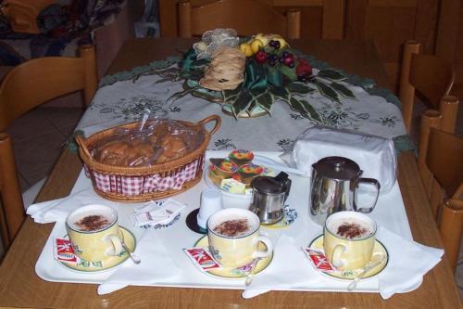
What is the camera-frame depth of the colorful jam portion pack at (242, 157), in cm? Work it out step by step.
Edges: (228, 155), (252, 159)
Actual size across the line of sight ≈ 5.0 cm
Size in the image = sqrt((252 - 228)^2 + (159 - 155)^2) = 24 px
Focal length ≈ 650 px
Depth = focal length * actual size / size in the image = 650 * 5.0 / 24 = 135.4 cm
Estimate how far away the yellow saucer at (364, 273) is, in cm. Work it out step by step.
Edges: (308, 247), (388, 254)
Actual size across the line of sight ≈ 12.6 cm
Size in the image = sqrt((388 - 308)^2 + (254 - 247)^2) = 80 px
Depth = focal length * actual size / size in the image = 650 * 12.6 / 80 = 102.4 cm
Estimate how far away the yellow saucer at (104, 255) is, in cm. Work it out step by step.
Edges: (56, 249), (136, 246)
Actual size across the line of sight ≈ 12.8 cm
Size in the image = sqrt((136 - 56)^2 + (249 - 246)^2) = 80 px
Depth = focal length * actual size / size in the image = 650 * 12.8 / 80 = 104.0 cm
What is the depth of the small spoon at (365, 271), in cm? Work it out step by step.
Edges: (347, 287), (384, 258)
Actual size across the line of sight ≈ 7.2 cm
Size in the image = sqrt((384 - 347)^2 + (287 - 258)^2) = 47 px
Depth = focal length * actual size / size in the image = 650 * 7.2 / 47 = 99.6 cm
